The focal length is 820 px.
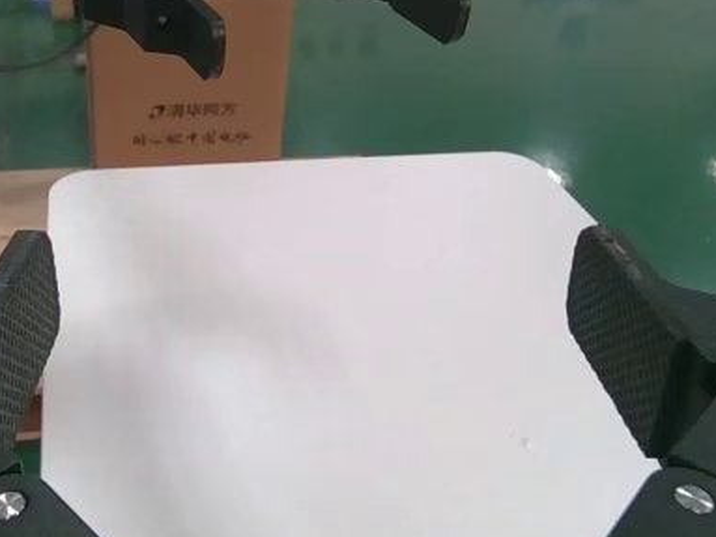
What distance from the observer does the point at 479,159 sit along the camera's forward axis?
3.260 ft

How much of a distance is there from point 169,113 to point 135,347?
1.159m

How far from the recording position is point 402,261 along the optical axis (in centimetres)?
82.8

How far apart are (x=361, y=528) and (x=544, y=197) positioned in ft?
1.577

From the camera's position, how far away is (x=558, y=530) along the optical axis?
0.590m

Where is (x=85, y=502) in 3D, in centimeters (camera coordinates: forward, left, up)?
(57.2, 19.4, -16.5)

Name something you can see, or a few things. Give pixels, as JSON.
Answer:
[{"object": "tall carton", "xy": [189, 96]}]

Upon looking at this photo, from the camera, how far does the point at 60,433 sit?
619 mm

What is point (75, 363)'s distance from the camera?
2.237 ft

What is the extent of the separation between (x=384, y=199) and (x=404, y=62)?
8.380 ft

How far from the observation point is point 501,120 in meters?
2.980

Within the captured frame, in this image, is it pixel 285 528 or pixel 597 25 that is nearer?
pixel 285 528

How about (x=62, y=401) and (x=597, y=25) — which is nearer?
(x=62, y=401)

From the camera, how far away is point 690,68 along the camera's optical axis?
3.413 meters

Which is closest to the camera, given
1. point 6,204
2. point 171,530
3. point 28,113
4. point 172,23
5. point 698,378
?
point 698,378

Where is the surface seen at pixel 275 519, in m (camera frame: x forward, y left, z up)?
(0.579, 0.059, -0.174)

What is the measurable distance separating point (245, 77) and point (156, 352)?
45.62 inches

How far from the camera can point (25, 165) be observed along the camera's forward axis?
247.8 cm
